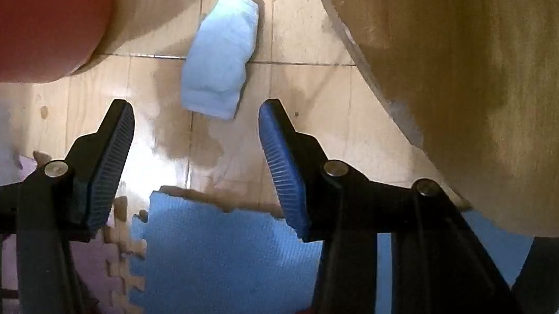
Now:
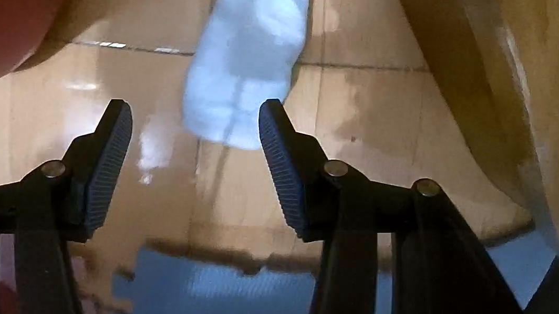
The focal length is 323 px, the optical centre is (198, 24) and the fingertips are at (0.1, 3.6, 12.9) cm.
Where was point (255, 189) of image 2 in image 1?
[233, 150]
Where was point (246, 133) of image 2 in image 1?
[221, 107]
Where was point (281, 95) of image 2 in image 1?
[241, 82]
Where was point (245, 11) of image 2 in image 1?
[217, 30]
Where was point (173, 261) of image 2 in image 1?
[177, 201]
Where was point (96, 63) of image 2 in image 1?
[128, 68]
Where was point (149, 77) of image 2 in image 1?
[161, 75]
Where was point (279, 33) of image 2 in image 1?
[238, 43]
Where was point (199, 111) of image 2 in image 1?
[191, 95]
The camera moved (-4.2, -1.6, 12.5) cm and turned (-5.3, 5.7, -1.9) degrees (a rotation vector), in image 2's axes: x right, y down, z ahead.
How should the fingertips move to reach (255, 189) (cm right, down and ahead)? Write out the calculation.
Same point in image 1: (233, 150)
Lens distortion: too large to triangulate
Estimated depth ≈ 20.0 cm
Right of the camera ≈ 3.9 cm
Down from the camera ≈ 11.4 cm
Offset = (right, down, depth) − fingertips = (3.9, 11.4, 20.0) − (0.1, 3.6, 12.9) = (3.8, 7.8, 7.1) cm
Is that point where the fingertips would close? no
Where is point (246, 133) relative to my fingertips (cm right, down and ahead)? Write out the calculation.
Same point in image 1: (221, 107)
Lens distortion: small
Without the rotation = (221, 107) rotated by (5.3, -5.7, 1.9) degrees = (186, 76)
Disparity in x = 186 − 246 = -60 px
Pixels from centre = 186 − 198 = -12 px
Depth = (focal length × move right − pixels from centre × move ahead) ÷ disparity = (323 × (-4.2) − (-12) × 12.5) ÷ (-60) = (-1356.6 − (-150)) ÷ (-60) = -1206.6 ÷ (-60) = 20.1 cm
Right of the camera ≈ 3.2 cm
Down from the camera ≈ 7.1 cm
Offset = (right, down, depth) − fingertips = (3.2, 7.1, 20.1) − (0.1, 3.6, 12.9) = (3.1, 3.5, 7.2) cm
Is that point where the fingertips would close? no
